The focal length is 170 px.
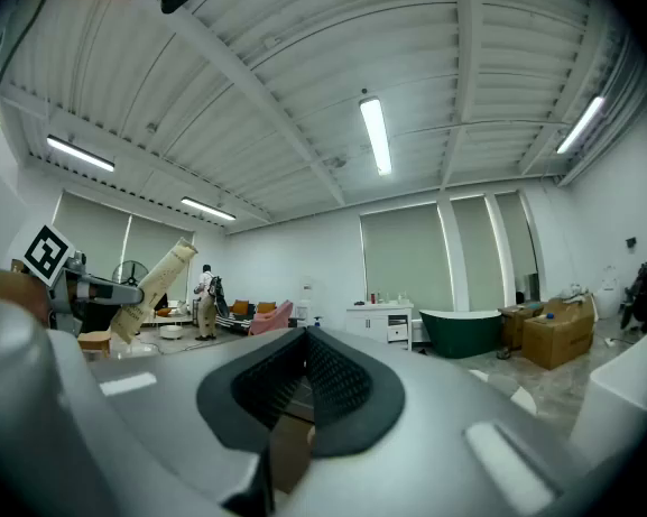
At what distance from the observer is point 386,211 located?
4030mm

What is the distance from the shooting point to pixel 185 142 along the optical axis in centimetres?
186.4

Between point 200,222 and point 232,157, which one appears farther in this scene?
point 200,222

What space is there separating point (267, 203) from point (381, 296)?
12.047 feet

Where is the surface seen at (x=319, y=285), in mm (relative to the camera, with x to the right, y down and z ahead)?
(-110, 687, 4300)

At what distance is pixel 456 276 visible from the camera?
3.147 meters

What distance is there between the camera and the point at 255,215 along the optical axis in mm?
4358

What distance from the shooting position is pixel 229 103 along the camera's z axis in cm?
145.9

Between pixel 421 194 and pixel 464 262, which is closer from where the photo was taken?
pixel 464 262

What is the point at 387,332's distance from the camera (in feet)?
9.760

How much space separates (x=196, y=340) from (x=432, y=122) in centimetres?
614.6

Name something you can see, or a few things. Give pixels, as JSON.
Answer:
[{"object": "tube", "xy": [155, 277]}]

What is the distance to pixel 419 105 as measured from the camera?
5.450 feet

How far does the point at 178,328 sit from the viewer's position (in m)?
3.183

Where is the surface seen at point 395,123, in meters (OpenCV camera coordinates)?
(1.118, -1.968, 2.015)

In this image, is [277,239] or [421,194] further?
[277,239]

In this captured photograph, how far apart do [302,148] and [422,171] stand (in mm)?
2597

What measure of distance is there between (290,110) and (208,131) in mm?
1312
